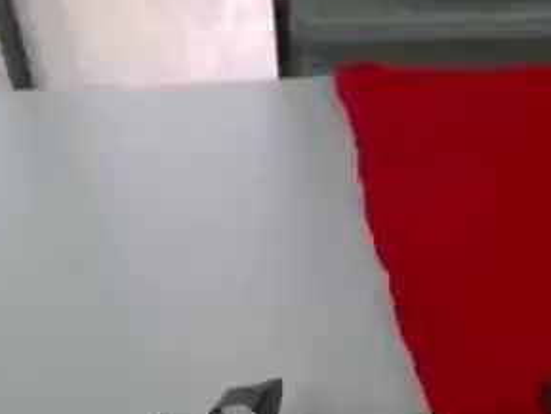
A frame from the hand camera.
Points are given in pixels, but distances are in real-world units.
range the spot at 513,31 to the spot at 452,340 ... 98cm
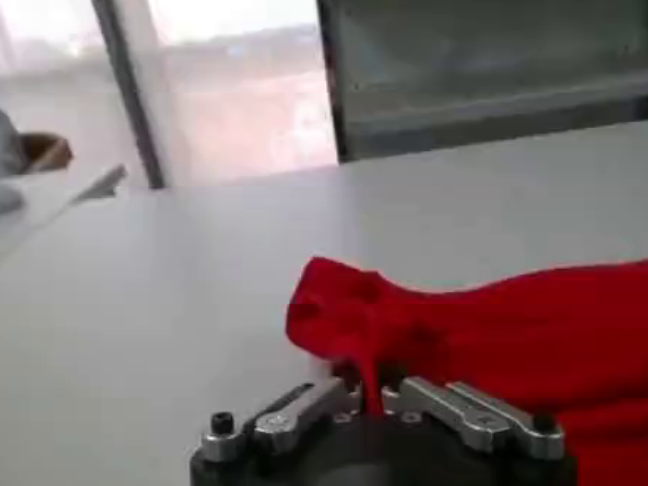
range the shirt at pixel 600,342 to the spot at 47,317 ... 37cm
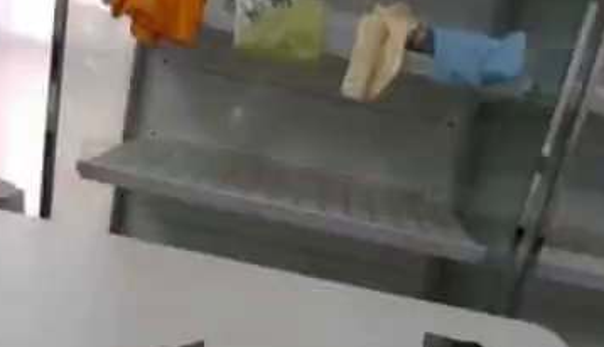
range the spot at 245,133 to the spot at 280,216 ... 43cm
